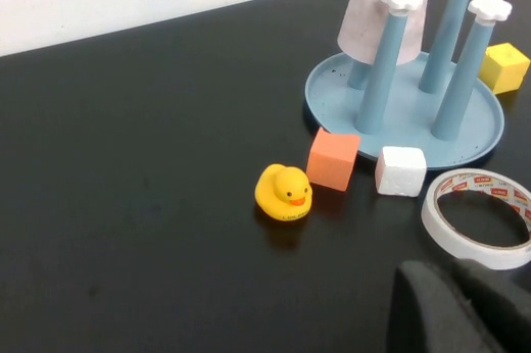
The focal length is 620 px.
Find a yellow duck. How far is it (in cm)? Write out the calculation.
Location: (282, 193)
Edge pixels: (255, 192), (311, 192)
Size in pixels = 311 - 255 = 56 px
True size: about 4.5 cm
Distance from the camera = focal length * true size / size in pixels = 620 * 4.5 / 56 = 49.8 cm
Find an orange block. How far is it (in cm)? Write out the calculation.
Location: (332, 156)
Edge pixels: (324, 186), (338, 135)
Size in pixels = sqrt((338 - 324)^2 + (186 - 135)^2) = 53 px
True size: about 4.5 cm
Distance from the camera = focal length * true size / size in pixels = 620 * 4.5 / 53 = 52.6 cm
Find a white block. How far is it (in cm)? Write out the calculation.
Location: (400, 172)
Edge pixels: (399, 195), (402, 147)
Size in pixels = sqrt((402 - 399)^2 + (195 - 147)^2) = 48 px
True size: about 4.0 cm
Distance from the camera = focal length * true size / size in pixels = 620 * 4.0 / 48 = 51.7 cm
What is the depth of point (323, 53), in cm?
69.2
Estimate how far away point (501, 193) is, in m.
0.52
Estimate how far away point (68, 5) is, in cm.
67.9
